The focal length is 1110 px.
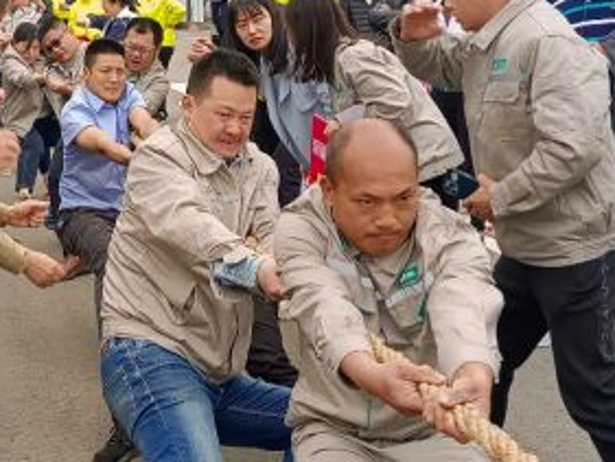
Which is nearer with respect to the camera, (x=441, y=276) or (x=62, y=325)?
(x=441, y=276)

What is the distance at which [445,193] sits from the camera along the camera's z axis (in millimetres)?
4748

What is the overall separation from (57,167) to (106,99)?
72.4 inches

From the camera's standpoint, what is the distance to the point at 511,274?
3.78m

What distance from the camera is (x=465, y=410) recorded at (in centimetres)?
225

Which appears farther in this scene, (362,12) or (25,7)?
(25,7)

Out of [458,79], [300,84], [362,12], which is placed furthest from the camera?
[362,12]

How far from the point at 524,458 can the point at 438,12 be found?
7.06ft

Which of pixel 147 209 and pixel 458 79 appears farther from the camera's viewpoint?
pixel 458 79

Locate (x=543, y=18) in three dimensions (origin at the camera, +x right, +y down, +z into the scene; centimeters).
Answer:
(74, -67, 359)

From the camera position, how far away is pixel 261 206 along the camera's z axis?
376cm

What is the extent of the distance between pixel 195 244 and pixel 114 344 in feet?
1.35

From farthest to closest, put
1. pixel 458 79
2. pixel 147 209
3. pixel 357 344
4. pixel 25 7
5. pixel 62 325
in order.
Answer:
1. pixel 25 7
2. pixel 62 325
3. pixel 458 79
4. pixel 147 209
5. pixel 357 344

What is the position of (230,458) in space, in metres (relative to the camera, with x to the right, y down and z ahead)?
(-0.31, 0.91, 4.45)

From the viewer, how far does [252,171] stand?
3.75 metres

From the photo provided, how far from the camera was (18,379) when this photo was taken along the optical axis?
17.3ft

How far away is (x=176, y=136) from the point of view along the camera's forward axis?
362cm

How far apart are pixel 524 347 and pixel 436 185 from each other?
1058 millimetres

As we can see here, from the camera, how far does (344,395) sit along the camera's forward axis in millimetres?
2700

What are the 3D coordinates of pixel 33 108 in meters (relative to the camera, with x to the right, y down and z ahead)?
(-2.02, -0.91, 8.08)

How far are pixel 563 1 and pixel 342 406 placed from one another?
11.6 feet

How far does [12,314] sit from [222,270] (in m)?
3.65

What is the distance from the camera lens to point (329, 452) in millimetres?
2654
